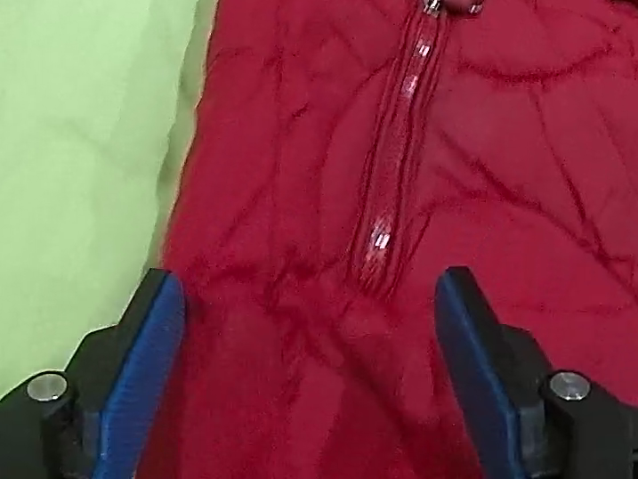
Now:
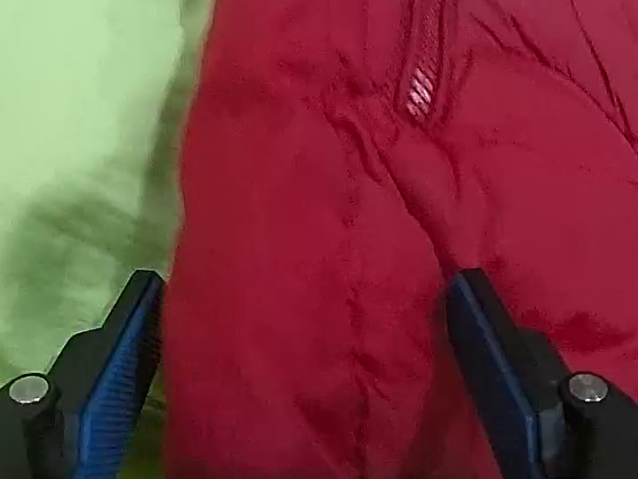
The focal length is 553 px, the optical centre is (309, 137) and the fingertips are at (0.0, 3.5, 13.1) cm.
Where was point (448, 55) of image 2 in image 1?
[406, 214]
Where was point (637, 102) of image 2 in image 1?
[612, 217]
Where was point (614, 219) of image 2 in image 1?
[573, 354]
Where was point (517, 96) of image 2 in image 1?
[476, 244]
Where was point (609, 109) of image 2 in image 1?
[581, 232]
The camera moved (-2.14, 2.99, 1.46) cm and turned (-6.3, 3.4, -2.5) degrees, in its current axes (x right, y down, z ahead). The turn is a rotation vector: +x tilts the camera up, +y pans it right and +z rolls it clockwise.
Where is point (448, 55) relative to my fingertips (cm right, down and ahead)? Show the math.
Match in image 1: (406, 214)
Lens distortion: small
Without the rotation = (406, 214) rotated by (6.3, -3.4, 2.5) degrees = (370, 156)
Disparity in y = 156 - 55 = 101 px
Pixels from centre = 156 - 137 = 19 px
Depth = (focal length * move down - pixels from centre * move ahead) / disparity = (553 * 2.99 - 19 * 1.46) / 101 = (1653.47 - 27.74) / 101 = 1625.73 / 101 = 16.1 cm
Right of the camera ~ 4.2 cm
Down from the camera ~ -2.4 cm
From the fingertips = (right, down, depth) - fingertips = (4.2, -2.4, 16.1) - (0.0, 3.5, 13.1) = (4.2, -5.9, 3.0) cm
Between the fingers? no
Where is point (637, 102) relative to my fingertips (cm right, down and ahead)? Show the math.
Match in image 1: (612, 217)
Lens distortion: too large to triangulate
Depth ~ 19.6 cm
Right of the camera ~ 13.4 cm
Down from the camera ~ -1.4 cm
From the fingertips = (right, down, depth) - fingertips = (13.4, -1.4, 19.6) - (0.0, 3.5, 13.1) = (13.4, -4.9, 6.5) cm
Between the fingers? no
